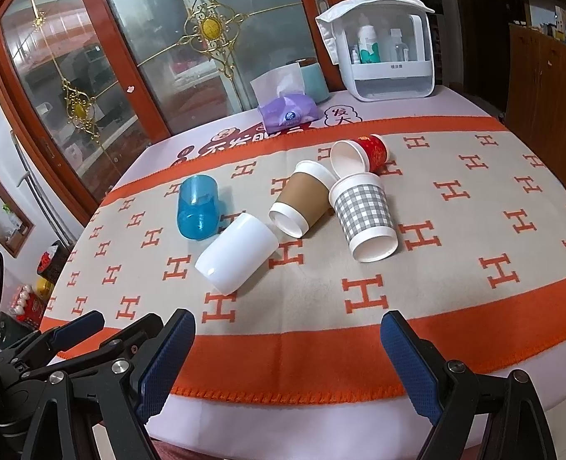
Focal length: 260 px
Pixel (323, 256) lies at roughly 307 millimeters from the camera.
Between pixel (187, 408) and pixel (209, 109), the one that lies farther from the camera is pixel (209, 109).
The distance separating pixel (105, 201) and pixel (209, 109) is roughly 488 millimeters.
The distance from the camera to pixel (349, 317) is 244 millimeters.
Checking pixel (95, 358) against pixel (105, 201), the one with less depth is pixel (95, 358).
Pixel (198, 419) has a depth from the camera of 203 millimeters.
